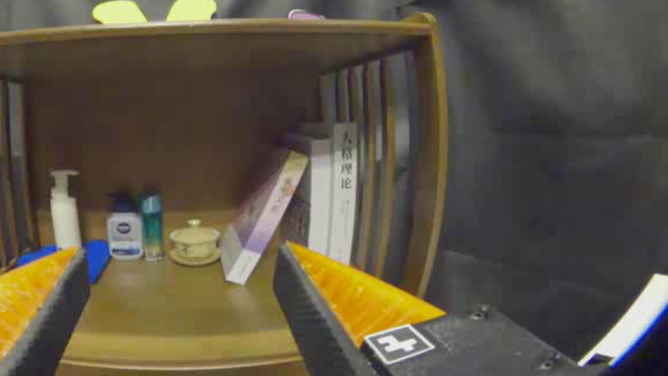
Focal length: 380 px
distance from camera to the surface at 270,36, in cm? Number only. 32.3
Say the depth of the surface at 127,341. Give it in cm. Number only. 39.8
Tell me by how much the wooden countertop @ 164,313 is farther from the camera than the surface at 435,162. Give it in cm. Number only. 9.1
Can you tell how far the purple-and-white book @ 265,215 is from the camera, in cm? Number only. 55.8
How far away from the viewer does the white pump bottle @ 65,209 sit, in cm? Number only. 52.7
